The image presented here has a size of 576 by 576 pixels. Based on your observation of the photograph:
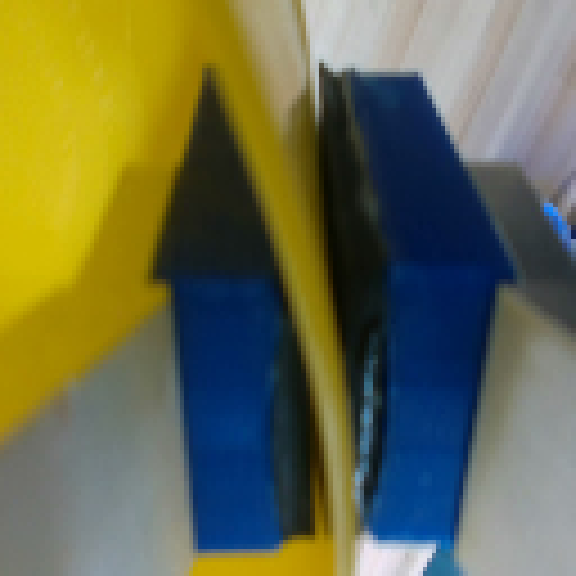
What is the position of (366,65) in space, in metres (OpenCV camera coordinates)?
(0.083, -0.176, 0.593)

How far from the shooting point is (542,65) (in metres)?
0.612

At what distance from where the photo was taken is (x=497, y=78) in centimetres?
61.4

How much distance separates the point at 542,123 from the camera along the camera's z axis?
0.641 metres

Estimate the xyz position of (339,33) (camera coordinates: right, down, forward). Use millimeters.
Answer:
(53, -196, 577)

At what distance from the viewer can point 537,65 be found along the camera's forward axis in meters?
0.612

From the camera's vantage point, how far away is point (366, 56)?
0.589 metres

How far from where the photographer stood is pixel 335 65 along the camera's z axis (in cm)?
59.0

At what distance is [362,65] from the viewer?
59.3 cm

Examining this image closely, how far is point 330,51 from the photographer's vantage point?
0.584 meters

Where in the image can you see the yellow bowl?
(92,182)
